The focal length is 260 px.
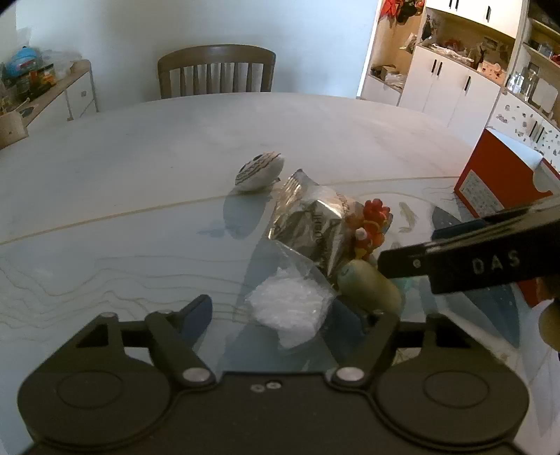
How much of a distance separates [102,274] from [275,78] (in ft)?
3.776

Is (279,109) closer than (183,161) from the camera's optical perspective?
No

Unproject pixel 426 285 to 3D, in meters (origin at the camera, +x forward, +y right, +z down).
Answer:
(0.194, 0.129, 0.040)

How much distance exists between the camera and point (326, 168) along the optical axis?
0.289 meters

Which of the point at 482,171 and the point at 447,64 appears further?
the point at 447,64

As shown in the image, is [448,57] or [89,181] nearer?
[89,181]

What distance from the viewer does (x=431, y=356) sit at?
0.198ft

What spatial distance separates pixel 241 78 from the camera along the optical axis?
895 mm

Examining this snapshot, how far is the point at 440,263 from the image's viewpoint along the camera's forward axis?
0.100 meters

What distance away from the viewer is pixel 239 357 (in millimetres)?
146

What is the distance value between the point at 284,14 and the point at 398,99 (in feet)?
6.196

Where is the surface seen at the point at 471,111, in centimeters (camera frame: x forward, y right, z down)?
(143.7, 155.8, -100.3)

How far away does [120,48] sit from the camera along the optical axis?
0.676m

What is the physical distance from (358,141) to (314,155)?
3.67 inches

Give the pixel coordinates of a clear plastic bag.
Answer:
(288, 308)

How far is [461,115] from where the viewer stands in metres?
1.546

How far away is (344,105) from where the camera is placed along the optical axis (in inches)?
17.90

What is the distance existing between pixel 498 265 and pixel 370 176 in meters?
0.238
